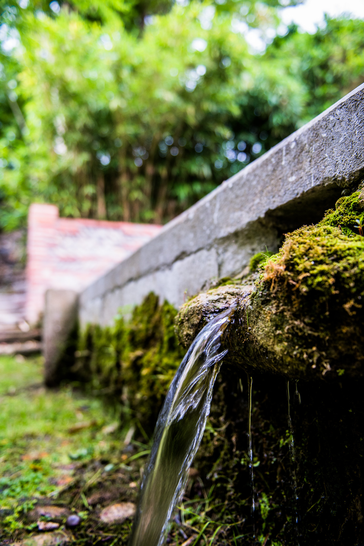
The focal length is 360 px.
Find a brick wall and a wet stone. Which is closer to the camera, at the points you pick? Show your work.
Brick wall: at (74, 251), depth ≈ 328.6 cm
Wet stone: at (118, 512), depth ≈ 98.5 cm
Compare the depths: 98.5 < 328.6
Answer: wet stone
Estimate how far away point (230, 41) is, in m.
3.53
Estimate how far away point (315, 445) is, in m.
0.77
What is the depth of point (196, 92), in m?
3.73
